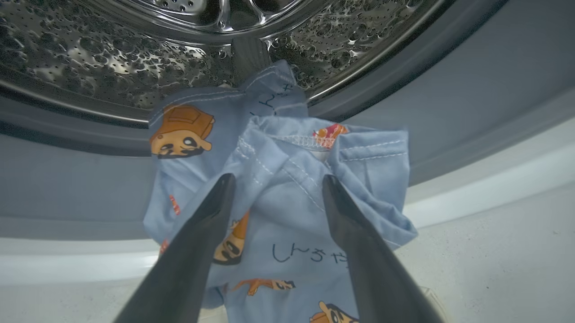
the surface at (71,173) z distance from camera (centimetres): 14.3
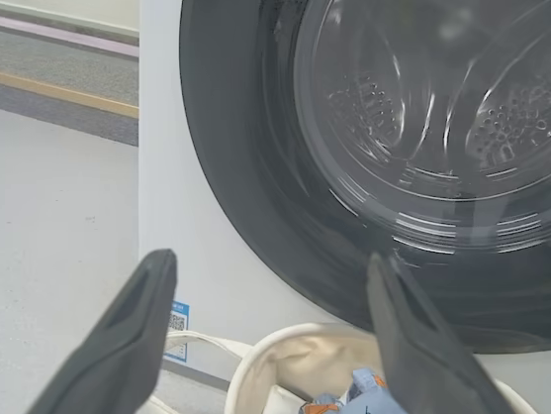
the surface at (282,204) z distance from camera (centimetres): 47.6
